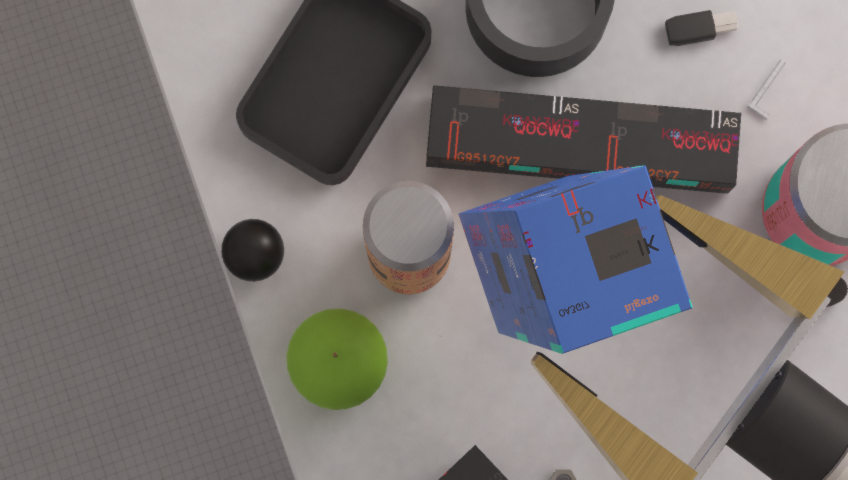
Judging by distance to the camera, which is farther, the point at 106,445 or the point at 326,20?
the point at 106,445

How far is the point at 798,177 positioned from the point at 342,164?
0.968ft

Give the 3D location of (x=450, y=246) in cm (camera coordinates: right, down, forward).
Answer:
(1.6, 0.4, 123.1)

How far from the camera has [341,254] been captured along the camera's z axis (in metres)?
1.34

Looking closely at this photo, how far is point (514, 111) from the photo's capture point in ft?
4.33

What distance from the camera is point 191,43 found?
1.36 metres

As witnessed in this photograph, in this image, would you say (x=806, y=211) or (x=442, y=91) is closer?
(x=806, y=211)

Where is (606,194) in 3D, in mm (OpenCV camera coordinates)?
(87, -22, 1004)

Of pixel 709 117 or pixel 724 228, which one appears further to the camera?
pixel 709 117

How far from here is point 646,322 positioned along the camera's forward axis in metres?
1.01

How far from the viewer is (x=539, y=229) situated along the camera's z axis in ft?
3.28

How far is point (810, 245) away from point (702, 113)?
0.366 feet

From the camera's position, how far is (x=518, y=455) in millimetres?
1327

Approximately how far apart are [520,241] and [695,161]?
1.085ft

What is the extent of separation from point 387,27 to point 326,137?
8.2cm

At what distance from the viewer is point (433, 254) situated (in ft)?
3.96

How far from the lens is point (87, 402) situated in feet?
7.22

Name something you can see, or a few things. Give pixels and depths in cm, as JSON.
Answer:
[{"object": "tray", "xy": [333, 83], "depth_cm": 135.5}, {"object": "hex key", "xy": [764, 89], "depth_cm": 135.4}]
